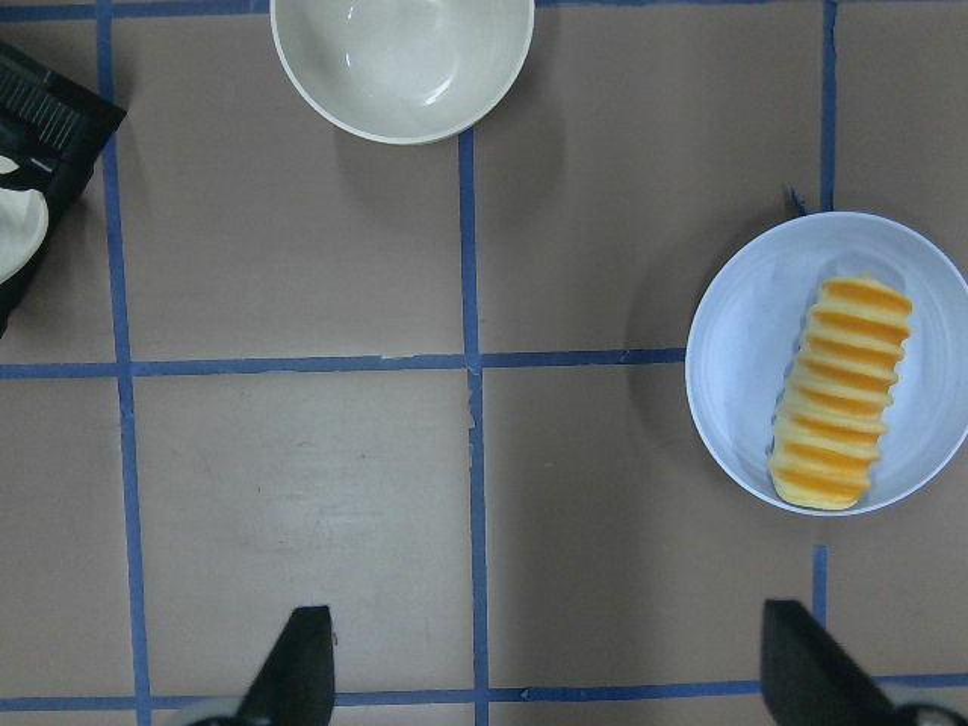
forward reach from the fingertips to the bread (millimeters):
285
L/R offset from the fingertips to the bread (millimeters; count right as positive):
+207
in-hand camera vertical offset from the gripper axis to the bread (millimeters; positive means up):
+8
